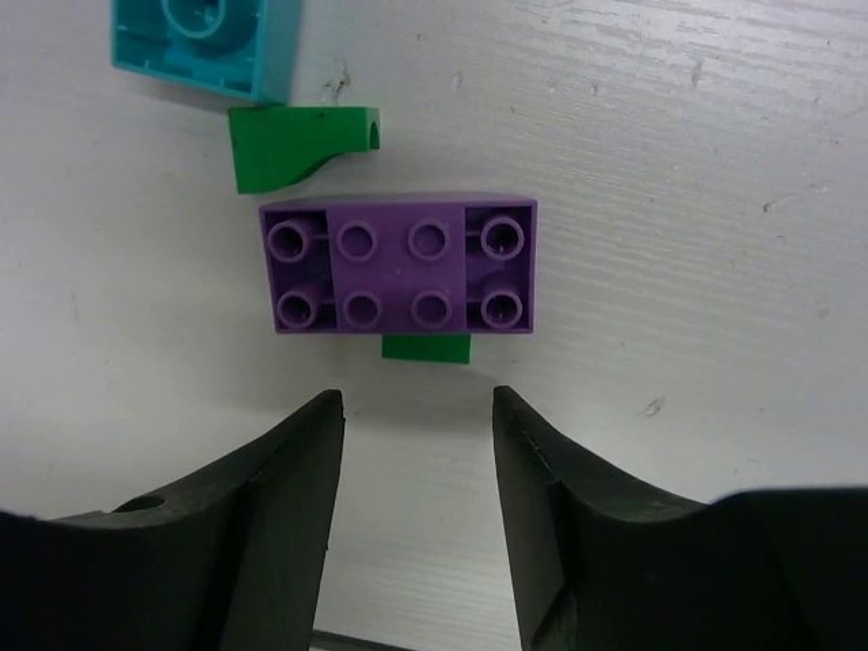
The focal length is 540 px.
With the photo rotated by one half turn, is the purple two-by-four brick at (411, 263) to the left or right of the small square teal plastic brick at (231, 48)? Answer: left
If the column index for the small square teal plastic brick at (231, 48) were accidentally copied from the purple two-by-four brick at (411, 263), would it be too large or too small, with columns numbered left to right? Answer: too large
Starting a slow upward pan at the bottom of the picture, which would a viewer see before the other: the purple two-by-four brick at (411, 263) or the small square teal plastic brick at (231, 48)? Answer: the purple two-by-four brick
